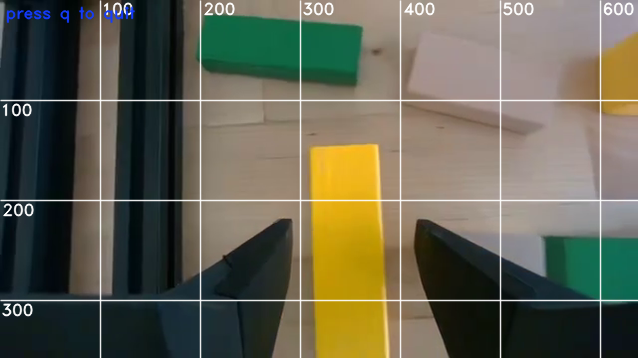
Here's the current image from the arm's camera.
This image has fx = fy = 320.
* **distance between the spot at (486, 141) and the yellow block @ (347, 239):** 8.4 cm.
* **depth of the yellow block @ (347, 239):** 13.9 cm.
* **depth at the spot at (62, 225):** 15.3 cm.
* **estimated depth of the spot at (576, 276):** 13.5 cm.
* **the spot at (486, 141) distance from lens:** 15.5 cm.
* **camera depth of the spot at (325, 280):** 13.8 cm.
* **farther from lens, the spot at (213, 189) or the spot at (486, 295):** The spot at (213, 189).
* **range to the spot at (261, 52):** 15.2 cm.
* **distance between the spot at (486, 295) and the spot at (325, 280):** 8.2 cm.
